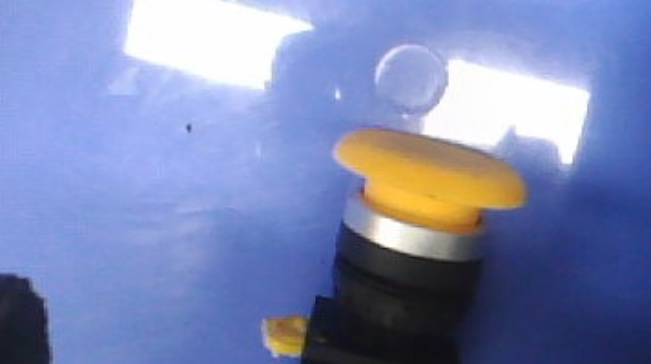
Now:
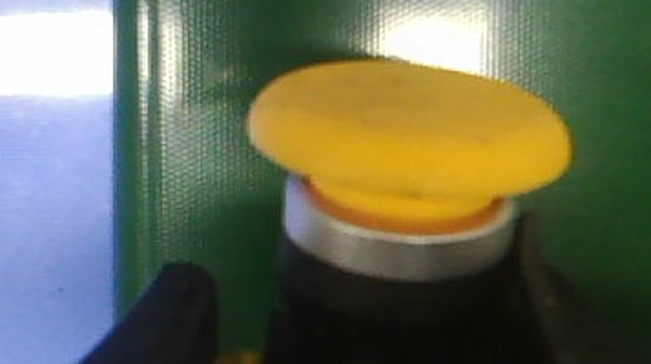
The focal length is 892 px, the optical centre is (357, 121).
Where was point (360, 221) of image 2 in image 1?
moved
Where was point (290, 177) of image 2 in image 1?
moved
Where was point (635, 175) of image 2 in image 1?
out of view
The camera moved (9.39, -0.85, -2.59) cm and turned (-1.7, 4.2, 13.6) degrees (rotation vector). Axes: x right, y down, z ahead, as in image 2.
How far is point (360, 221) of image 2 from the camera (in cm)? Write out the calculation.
Same point in image 1: it moved, so can't triangulate
Depth by eye: about 10.7 cm
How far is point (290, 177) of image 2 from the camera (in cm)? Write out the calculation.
Same point in image 1: it moved, so can't triangulate
Depth by eye: about 11.5 cm
